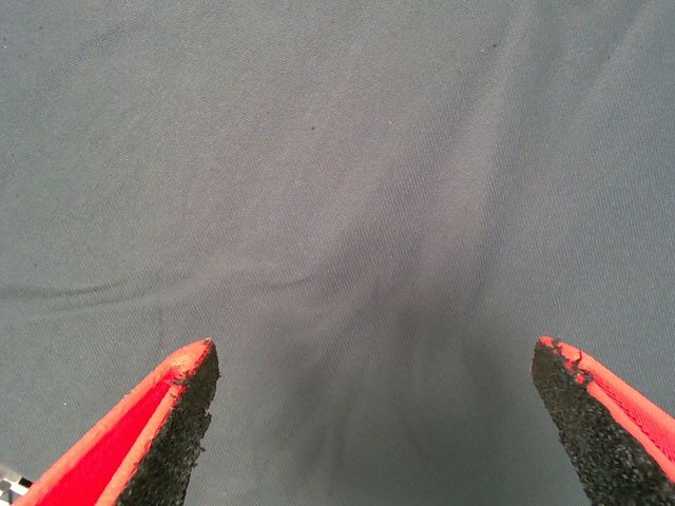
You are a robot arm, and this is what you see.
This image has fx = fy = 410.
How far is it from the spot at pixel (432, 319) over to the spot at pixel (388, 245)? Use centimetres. 3.6
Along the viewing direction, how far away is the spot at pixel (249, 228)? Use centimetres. 15.8
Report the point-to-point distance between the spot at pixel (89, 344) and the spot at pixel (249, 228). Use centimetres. 8.1
